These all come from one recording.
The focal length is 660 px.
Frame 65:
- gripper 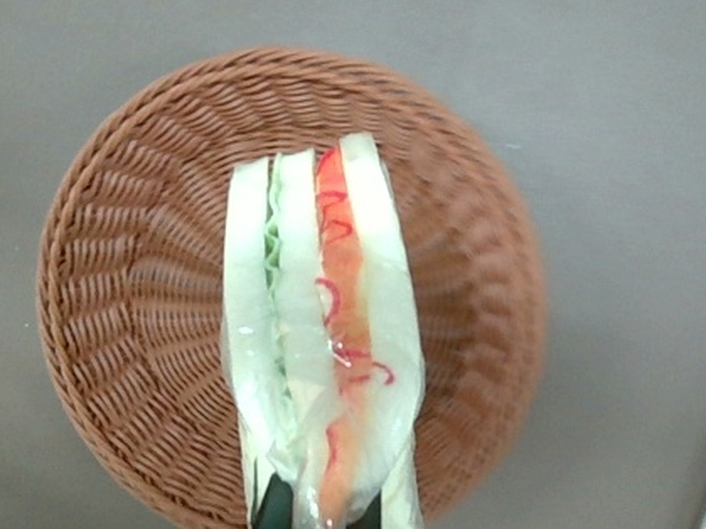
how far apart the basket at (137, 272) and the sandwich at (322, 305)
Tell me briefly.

About 11.1 in apart.

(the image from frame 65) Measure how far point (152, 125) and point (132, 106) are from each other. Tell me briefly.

Around 0.6 in, point to point.

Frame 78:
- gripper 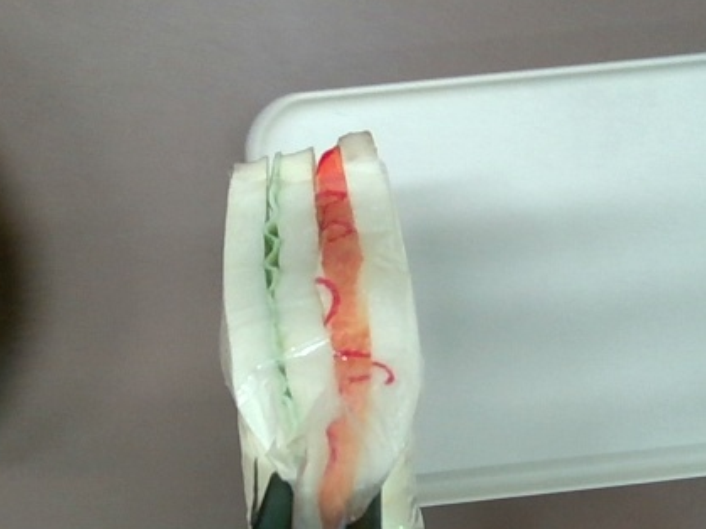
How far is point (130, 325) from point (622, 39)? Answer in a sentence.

They're about 13.1 in apart.

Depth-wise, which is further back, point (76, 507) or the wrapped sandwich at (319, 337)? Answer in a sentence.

Point (76, 507) is further.

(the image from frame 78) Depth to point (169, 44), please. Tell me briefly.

Maybe 14.5 in.

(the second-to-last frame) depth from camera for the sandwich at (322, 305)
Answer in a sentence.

I'd estimate 6.9 in.

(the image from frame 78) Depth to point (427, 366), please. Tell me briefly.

Maybe 16.1 in.

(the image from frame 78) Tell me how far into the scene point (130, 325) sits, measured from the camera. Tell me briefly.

Approximately 15.9 in.

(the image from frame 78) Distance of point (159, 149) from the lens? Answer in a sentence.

I'd estimate 15.0 in.

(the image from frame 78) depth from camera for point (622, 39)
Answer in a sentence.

Point (622, 39) sits about 14.4 in away.

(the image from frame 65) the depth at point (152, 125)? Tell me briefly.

About 14.8 in.

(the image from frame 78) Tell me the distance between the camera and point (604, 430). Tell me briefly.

Somewhere near 16.4 in.

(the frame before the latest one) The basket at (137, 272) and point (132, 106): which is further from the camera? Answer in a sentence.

That would be the basket at (137, 272).

